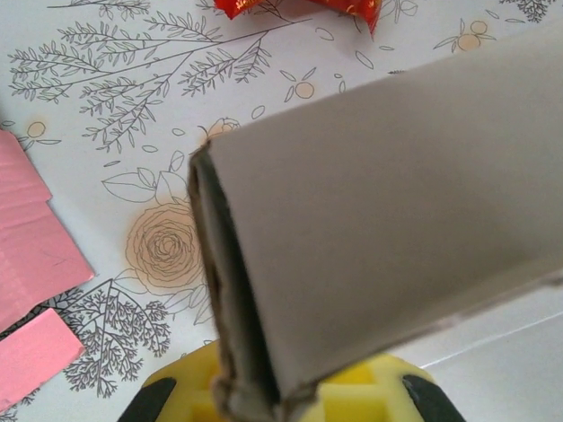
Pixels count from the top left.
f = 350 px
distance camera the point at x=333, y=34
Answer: That's 18.0 cm.
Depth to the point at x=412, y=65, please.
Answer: The point at x=412, y=65 sits about 17.6 cm away.
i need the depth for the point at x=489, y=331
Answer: 15.0 cm or so.
